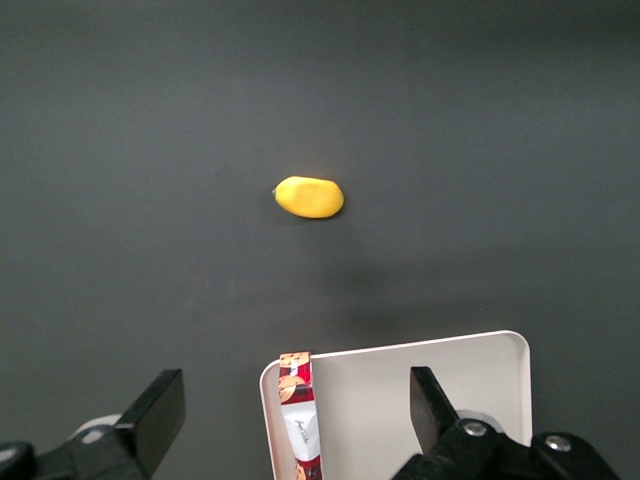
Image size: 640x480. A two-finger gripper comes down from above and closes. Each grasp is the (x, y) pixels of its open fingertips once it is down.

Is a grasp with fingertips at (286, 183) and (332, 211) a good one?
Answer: No

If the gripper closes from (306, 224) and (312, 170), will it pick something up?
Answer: Yes

